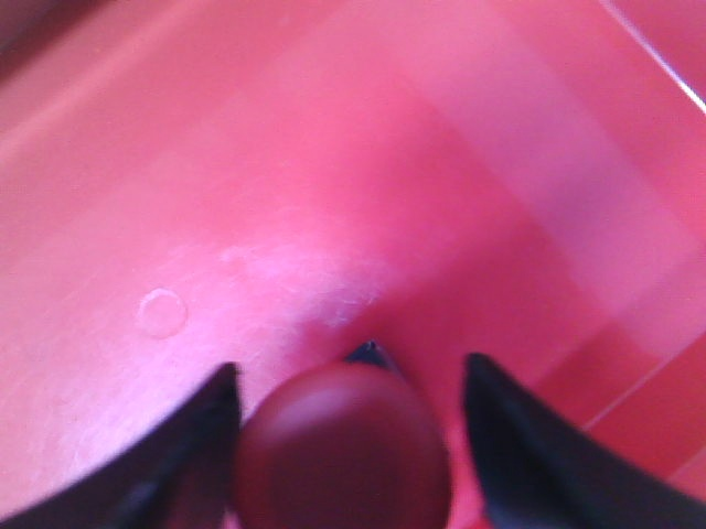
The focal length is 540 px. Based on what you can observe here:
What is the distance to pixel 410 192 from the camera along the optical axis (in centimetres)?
17.2

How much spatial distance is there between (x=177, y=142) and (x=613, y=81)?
0.141m

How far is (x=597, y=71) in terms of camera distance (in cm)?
17.1

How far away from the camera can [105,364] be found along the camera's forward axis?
0.176 m

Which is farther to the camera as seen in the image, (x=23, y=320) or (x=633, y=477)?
(x=23, y=320)

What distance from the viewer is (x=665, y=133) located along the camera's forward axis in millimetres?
167

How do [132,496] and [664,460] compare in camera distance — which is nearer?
[132,496]

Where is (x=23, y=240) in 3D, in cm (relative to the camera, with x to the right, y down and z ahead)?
(-10.8, -0.4, 18.3)

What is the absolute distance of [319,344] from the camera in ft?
0.557

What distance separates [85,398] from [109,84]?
0.341 feet

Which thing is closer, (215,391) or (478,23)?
(215,391)

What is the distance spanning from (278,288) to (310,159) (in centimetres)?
4.3

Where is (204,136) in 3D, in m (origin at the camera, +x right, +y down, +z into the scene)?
(-0.048, -0.038, 0.180)

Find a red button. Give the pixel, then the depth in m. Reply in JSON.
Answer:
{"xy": [341, 452], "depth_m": 0.091}

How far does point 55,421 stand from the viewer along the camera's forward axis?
0.577 feet

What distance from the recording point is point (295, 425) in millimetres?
93

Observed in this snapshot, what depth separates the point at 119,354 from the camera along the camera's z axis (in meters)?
0.176

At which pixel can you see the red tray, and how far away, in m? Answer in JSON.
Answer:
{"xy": [332, 166], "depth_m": 0.175}

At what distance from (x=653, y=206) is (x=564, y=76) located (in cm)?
4.8
